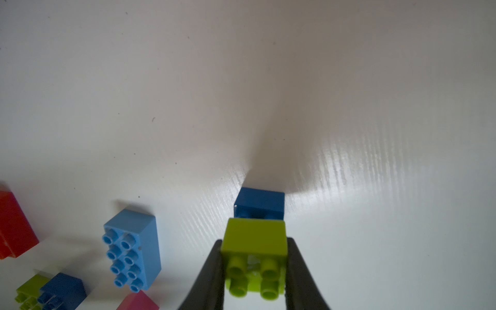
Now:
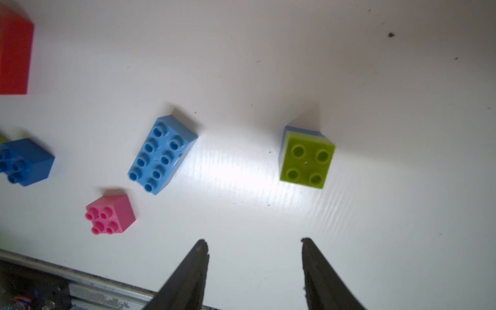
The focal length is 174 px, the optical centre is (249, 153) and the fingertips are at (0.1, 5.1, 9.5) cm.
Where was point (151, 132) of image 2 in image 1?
[104, 242]
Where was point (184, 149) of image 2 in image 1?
[138, 242]
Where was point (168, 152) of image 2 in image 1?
[129, 251]
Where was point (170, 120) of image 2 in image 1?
[119, 218]
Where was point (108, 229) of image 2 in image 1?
out of view
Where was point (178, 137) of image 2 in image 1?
[128, 234]
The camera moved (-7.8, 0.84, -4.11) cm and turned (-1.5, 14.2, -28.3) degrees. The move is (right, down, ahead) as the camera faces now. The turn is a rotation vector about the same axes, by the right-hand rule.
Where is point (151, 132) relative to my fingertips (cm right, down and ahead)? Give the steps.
Match in image 1: (104, 242)
Lens distortion: small
With the camera's turn undone = (104, 242) rotated by (1.5, -14.2, 28.3) degrees = (-25, 148)
Shift in x = -25 - 151 = -176 px
Pixels from centre = -25 - 249 = -274 px
Depth = (focal length * move right - pixels from centre * move ahead) / shift = (174 * (-7.8) - (-274) * (-4.11)) / (-176) = (-1357.2 - 1126.14) / (-176) = -2483.34 / (-176) = 14.1 cm
Right of the camera ~ -8.0 cm
Down from the camera ~ -1.5 cm
Offset = (right, down, depth) - fingertips = (-8.0, -1.5, 14.1) - (0.1, 5.1, 9.5) = (-8.1, -6.6, 4.6) cm
Would the fingertips close on that exact spot? no
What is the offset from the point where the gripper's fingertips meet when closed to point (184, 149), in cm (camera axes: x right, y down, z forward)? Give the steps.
Match in image 1: (138, 242)
Lens distortion: small
With the camera's turn undone = (138, 242) rotated by (1.5, -14.2, 28.3) degrees = (28, 168)
Shift in x = 28 - 184 = -156 px
Pixels from centre = 28 - 249 = -221 px
Depth = (focal length * move right - pixels from centre * move ahead) / shift = (174 * (-7.8) - (-221) * (-4.11)) / (-156) = (-1357.2 - 908.31) / (-156) = -2265.51 / (-156) = 14.5 cm
Right of the camera = (x - centre x) * depth / focal length = (184 - 249) * 14.5 / 174 = -5.4 cm
Down from the camera = (y - centre y) * depth / focal length = (149 - 153) * 14.5 / 174 = -0.3 cm
Offset = (right, down, depth) - fingertips = (-5.4, -0.3, 14.5) - (0.1, 5.1, 9.5) = (-5.5, -5.4, 5.0) cm
Would the fingertips close on that exact spot? no
